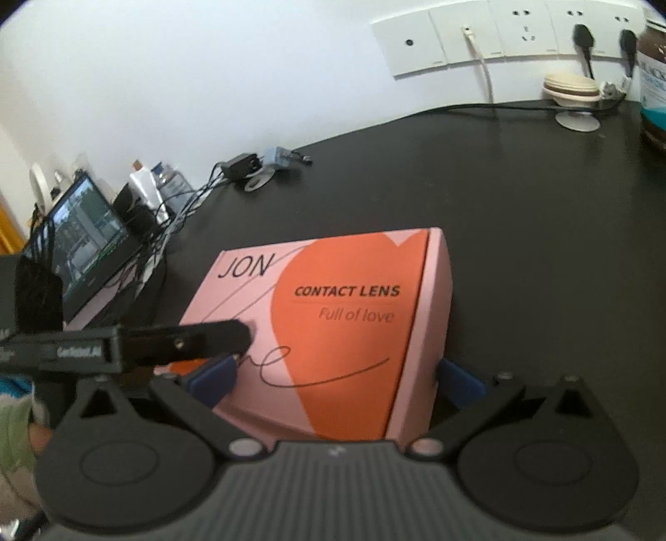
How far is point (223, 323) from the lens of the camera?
13.9cm

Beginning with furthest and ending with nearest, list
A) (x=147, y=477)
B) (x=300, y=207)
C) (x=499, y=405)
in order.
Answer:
(x=300, y=207)
(x=499, y=405)
(x=147, y=477)

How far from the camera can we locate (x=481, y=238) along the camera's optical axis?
0.213m

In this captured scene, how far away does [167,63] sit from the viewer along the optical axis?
1.385 feet

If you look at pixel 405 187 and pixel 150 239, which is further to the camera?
pixel 150 239

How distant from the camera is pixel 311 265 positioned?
16.3 cm

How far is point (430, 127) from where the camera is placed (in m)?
0.363

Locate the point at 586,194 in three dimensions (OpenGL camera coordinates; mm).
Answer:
(214, 74, -187)

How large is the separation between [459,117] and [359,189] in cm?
19.1

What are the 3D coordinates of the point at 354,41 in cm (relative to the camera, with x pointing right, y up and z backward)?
(3.0, 35.1, -34.5)

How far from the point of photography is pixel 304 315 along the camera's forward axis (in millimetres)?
145

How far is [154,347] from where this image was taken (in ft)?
0.392

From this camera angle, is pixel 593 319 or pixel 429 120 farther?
pixel 429 120

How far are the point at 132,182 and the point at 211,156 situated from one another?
0.280 metres

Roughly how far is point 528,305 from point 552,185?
13.2 centimetres

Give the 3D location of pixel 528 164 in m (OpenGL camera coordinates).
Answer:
(0.189, 0.115, -0.240)

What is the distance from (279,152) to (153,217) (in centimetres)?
44.0

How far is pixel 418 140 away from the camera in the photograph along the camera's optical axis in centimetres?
35.0

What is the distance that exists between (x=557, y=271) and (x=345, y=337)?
15.4 cm

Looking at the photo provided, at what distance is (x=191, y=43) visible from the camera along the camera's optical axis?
1.260 ft

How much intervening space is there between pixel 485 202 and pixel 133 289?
56.7 cm

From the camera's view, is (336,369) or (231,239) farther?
(231,239)

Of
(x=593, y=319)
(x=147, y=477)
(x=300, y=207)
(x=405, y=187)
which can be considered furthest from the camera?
(x=300, y=207)
